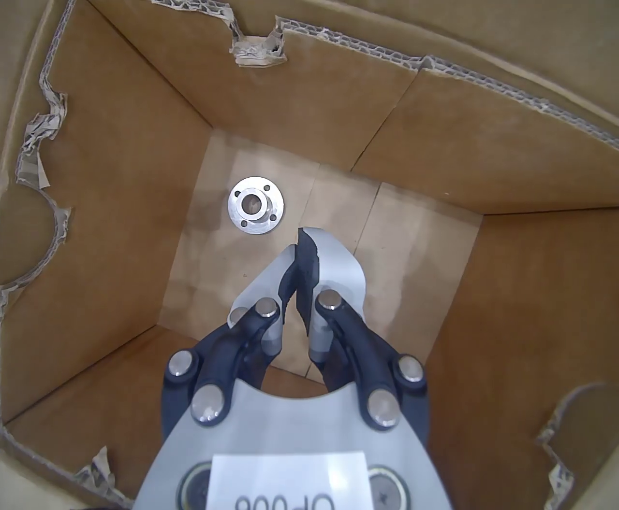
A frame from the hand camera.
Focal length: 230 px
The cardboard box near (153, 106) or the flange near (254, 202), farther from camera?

It would be the flange.

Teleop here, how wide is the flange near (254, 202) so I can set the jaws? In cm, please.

My estimate is 5.4 cm.

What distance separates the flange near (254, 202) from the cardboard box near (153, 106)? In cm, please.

They're about 10.8 cm apart.

